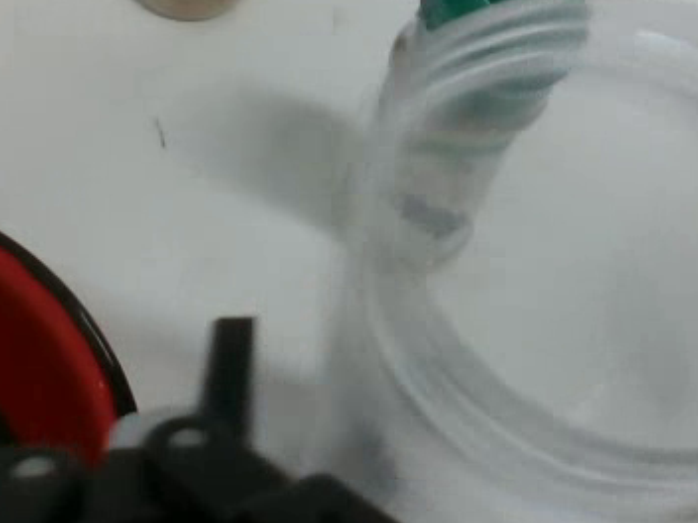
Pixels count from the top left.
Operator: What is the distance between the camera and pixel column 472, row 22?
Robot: Approximately 25.2cm.
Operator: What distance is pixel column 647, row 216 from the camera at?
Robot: It's roughly 36.0cm from the lens.
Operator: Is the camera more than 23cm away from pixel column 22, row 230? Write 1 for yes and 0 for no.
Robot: 1
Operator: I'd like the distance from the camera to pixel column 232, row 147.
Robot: The camera is 34.9cm from pixel column 232, row 147.
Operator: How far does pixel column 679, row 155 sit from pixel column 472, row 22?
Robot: approx 14.2cm
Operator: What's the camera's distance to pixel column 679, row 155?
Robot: Roughly 37.2cm from the viewpoint.
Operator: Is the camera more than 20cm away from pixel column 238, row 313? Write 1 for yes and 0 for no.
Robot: 1
